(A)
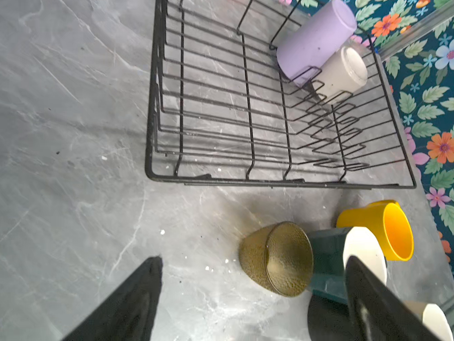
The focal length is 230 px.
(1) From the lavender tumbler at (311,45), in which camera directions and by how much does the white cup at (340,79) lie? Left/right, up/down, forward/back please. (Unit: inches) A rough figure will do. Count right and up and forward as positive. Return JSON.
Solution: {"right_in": 3, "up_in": -2, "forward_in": 2}
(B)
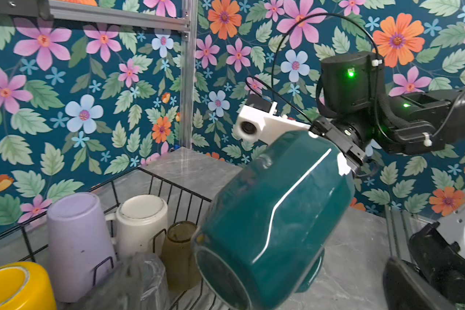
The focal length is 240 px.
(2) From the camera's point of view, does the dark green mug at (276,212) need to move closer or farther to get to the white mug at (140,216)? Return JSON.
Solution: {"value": "farther"}
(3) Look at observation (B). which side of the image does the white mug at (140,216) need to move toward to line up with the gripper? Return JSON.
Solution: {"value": "right"}
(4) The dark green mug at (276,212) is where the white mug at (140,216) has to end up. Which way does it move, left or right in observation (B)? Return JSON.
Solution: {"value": "right"}
